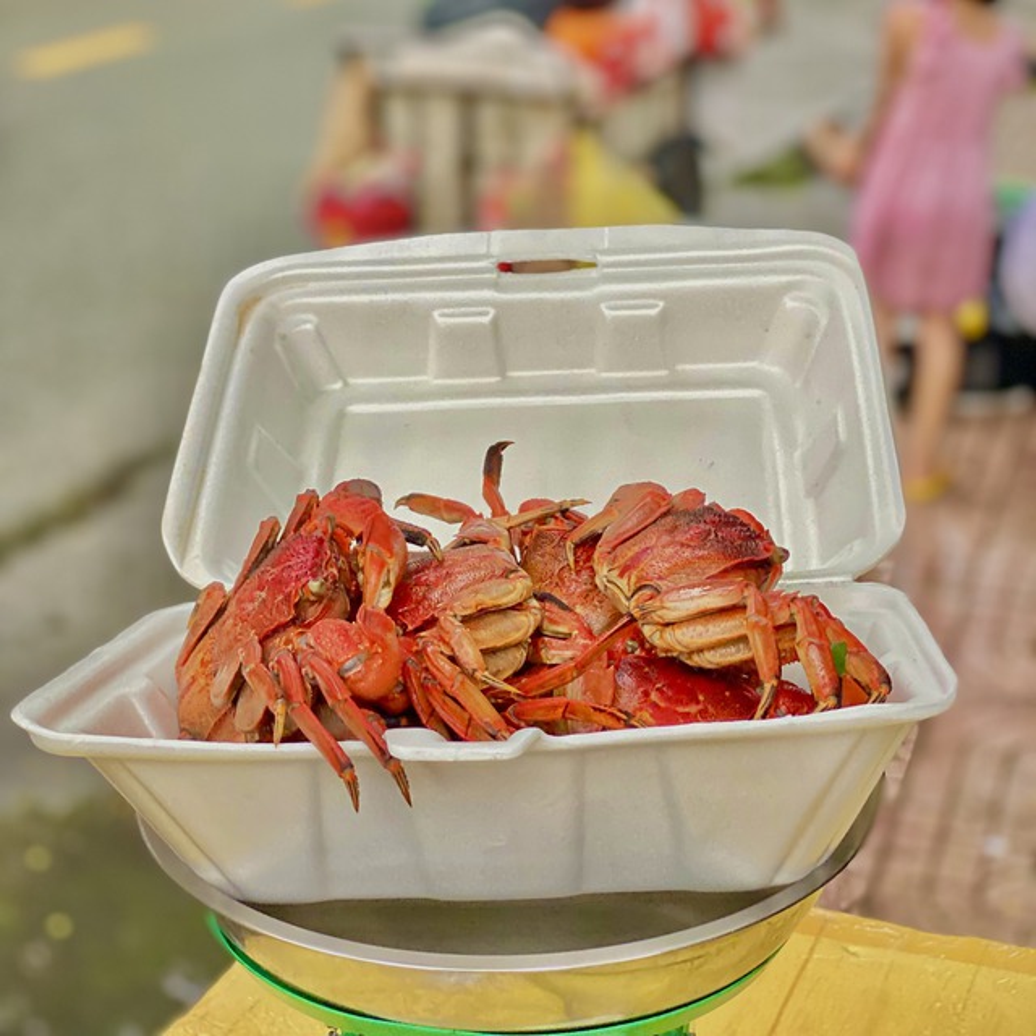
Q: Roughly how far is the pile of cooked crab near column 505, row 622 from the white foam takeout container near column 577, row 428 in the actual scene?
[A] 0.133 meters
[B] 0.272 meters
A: [A] 0.133 meters
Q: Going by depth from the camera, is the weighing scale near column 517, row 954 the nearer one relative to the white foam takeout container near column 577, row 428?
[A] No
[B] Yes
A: [B] Yes
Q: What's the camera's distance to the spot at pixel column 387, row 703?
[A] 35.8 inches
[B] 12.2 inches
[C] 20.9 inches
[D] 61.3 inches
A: [C] 20.9 inches
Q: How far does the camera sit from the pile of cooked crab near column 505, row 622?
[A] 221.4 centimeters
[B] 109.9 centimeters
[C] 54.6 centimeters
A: [C] 54.6 centimeters
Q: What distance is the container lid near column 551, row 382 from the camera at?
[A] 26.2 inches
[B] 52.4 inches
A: [A] 26.2 inches
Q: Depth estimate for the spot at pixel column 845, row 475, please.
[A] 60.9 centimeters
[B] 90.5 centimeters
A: [A] 60.9 centimeters
